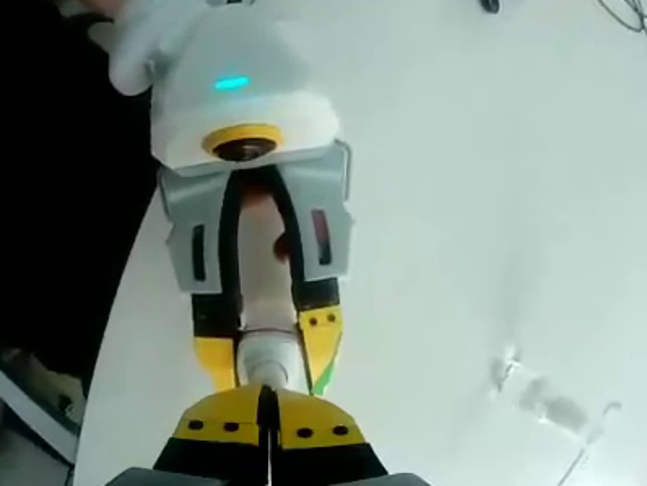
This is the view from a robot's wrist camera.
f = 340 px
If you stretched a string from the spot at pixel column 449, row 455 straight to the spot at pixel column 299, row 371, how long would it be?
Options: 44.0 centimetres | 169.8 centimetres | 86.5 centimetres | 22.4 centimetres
22.4 centimetres
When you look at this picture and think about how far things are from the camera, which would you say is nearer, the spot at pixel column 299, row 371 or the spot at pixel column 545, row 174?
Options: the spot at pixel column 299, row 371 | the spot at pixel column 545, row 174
the spot at pixel column 299, row 371
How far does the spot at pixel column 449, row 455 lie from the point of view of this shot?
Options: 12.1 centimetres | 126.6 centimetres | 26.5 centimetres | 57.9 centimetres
26.5 centimetres
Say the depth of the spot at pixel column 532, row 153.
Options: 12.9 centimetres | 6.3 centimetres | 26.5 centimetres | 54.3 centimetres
26.5 centimetres
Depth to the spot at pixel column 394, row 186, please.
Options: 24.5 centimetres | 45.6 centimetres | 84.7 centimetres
24.5 centimetres
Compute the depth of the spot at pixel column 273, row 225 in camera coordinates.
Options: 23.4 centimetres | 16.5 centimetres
23.4 centimetres
